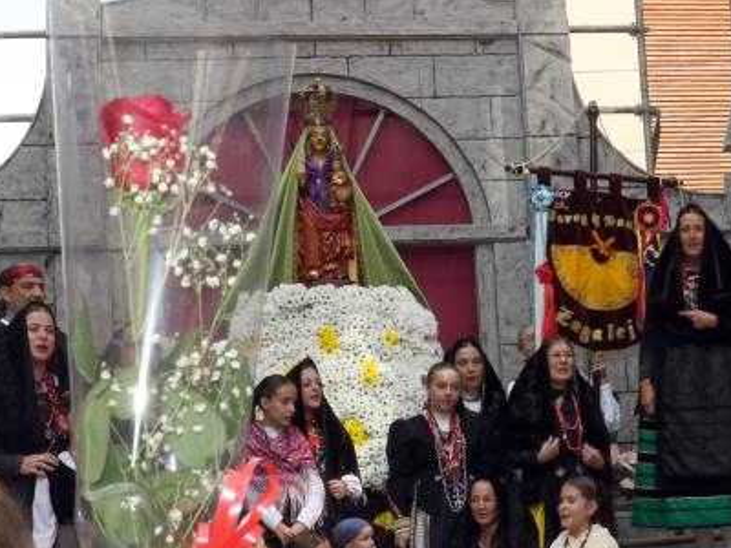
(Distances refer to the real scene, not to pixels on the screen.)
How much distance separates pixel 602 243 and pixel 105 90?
8.31 metres

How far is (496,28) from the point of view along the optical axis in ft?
41.1

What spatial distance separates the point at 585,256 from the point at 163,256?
8.21 meters

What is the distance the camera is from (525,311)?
12061mm

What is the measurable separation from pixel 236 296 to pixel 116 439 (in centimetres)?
30

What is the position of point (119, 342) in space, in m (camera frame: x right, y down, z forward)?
(-0.33, 0.09, 2.32)

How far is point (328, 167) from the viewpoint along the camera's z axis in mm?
11297

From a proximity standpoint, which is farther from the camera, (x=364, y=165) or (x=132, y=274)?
(x=364, y=165)

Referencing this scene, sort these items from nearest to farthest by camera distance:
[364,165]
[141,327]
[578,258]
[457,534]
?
[141,327], [457,534], [578,258], [364,165]

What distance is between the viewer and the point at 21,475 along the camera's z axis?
22.6 feet

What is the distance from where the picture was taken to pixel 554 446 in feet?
27.4

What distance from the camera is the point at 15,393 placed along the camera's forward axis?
693cm

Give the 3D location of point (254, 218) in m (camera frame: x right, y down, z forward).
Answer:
(-0.16, -0.08, 2.52)

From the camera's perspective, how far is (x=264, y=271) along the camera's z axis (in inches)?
99.1

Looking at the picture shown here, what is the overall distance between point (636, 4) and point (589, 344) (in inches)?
155

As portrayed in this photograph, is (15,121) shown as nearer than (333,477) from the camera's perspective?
No

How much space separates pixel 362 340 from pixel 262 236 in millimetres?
7949

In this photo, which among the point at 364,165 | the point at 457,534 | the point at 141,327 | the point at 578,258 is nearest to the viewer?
the point at 141,327

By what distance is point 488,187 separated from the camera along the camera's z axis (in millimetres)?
12246

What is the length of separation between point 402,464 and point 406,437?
5.7 inches

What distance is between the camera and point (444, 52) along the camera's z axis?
12.5 meters

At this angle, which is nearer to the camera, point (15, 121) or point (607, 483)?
point (607, 483)

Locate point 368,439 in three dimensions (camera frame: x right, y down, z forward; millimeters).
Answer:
(16, 962, 9847)
